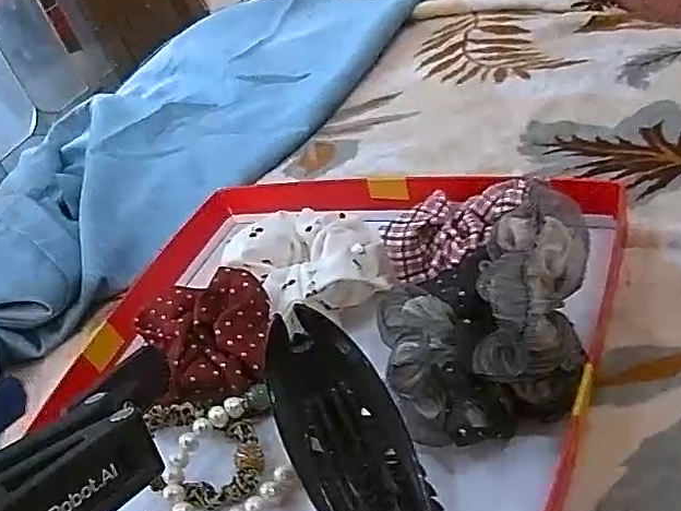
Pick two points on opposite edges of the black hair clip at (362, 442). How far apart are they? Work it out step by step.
Actual size ≈ 4.2 cm
Edge pixels: (298, 473), (404, 424)
Size in pixels = sqrt((404 - 298)^2 + (473 - 424)^2) = 117 px
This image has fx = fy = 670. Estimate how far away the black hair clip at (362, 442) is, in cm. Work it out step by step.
Distance from the camera = focal length * actual size / size in pixels = 670 * 4.2 / 117 = 24.1 cm
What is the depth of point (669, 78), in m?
0.438
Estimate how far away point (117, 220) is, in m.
0.461
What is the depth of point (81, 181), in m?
0.512
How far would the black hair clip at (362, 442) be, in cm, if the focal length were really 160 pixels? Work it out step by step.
Distance from the camera = focal length * actual size / size in pixels = 160 * 4.2 / 117 = 5.7 cm
